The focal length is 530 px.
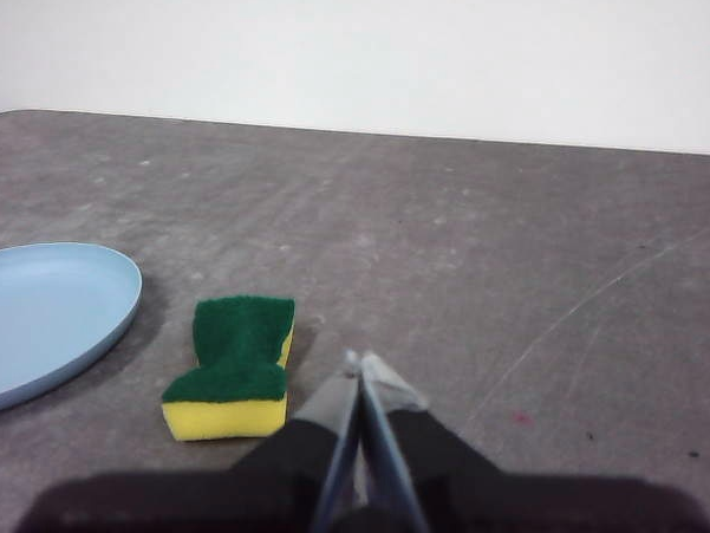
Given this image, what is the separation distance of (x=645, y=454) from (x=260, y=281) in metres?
0.30

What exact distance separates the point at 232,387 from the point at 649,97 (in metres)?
0.67

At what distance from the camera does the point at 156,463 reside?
0.30 m

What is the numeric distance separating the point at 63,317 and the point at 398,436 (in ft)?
1.28

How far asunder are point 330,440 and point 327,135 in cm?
76.1

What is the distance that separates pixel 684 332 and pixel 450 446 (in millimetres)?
369

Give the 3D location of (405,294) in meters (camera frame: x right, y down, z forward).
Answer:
(0.041, 0.023, 0.433)

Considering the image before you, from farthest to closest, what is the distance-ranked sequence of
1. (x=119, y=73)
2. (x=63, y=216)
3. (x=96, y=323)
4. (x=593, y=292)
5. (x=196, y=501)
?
(x=119, y=73)
(x=63, y=216)
(x=593, y=292)
(x=96, y=323)
(x=196, y=501)

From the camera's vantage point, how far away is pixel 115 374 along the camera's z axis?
0.36 meters

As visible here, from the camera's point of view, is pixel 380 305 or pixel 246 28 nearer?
pixel 380 305

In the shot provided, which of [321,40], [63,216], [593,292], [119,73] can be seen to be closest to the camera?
[593,292]

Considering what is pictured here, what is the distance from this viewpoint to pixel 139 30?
0.84m

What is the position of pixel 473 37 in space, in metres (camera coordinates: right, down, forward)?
(0.159, -0.309, 0.718)

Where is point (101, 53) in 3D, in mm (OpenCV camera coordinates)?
(-414, -348, 880)

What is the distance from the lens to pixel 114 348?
38.3 centimetres

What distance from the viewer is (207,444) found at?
306 mm

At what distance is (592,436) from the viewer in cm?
30.5

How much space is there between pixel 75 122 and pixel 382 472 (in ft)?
3.17

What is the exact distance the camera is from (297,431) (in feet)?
0.30

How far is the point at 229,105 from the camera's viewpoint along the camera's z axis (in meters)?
0.86

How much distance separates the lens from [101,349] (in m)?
0.35

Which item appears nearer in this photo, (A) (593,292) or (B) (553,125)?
(A) (593,292)

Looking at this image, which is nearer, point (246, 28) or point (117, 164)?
point (117, 164)
